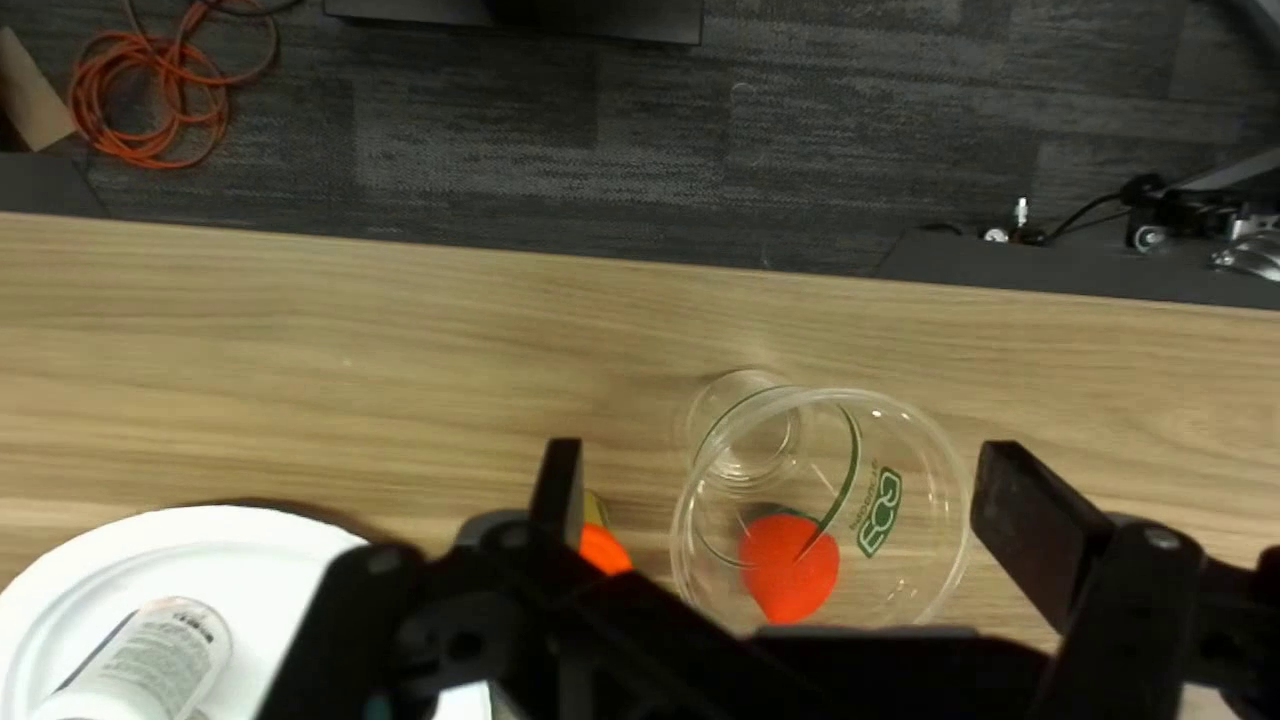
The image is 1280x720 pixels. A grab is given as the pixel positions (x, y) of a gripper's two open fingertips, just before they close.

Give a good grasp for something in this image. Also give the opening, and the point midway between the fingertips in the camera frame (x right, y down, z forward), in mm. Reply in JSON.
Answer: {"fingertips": [[843, 493], [904, 520]], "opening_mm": 34, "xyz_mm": [108, 67, 342]}

